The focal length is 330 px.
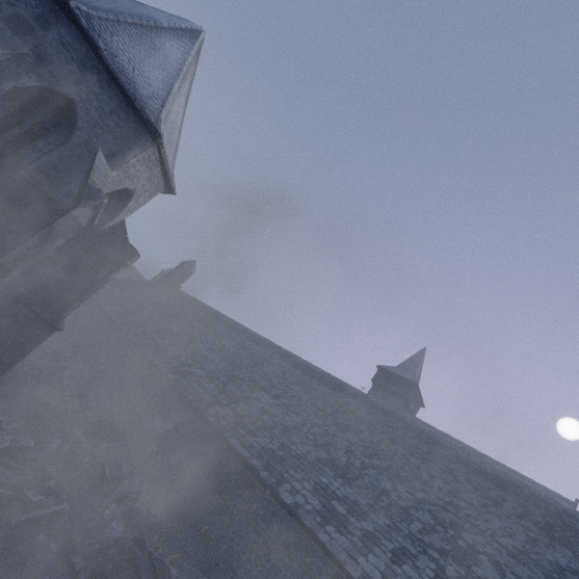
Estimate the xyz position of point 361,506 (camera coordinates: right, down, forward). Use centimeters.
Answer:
(231, 693, 1049)

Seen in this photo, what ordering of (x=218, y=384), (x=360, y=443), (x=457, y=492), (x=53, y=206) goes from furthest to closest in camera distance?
1. (x=218, y=384)
2. (x=360, y=443)
3. (x=457, y=492)
4. (x=53, y=206)

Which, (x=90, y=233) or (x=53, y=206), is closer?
(x=53, y=206)

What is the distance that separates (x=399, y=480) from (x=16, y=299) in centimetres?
1352

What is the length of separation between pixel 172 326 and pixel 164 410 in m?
9.83

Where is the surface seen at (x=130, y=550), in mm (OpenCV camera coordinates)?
(-3084, 5093, 6621)

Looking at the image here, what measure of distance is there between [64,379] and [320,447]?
414 inches

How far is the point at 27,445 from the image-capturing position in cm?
752

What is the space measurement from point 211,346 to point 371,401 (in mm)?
10847

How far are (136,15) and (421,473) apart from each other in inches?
688

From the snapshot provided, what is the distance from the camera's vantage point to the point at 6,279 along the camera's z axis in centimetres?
713

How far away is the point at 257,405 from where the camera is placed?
15.6m

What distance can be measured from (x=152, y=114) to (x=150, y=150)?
872 mm

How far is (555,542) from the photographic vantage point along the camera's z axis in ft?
33.5

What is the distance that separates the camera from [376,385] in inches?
1227

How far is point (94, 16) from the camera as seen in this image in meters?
7.78

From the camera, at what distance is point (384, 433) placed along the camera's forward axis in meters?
15.1

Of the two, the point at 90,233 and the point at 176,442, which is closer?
the point at 90,233

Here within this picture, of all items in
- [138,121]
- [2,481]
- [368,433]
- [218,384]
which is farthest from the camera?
[218,384]

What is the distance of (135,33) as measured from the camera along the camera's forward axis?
8.88 meters

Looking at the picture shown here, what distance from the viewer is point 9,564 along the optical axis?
513cm

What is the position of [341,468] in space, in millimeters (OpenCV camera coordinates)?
(1939, 6587, 12154)

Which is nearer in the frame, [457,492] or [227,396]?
[457,492]
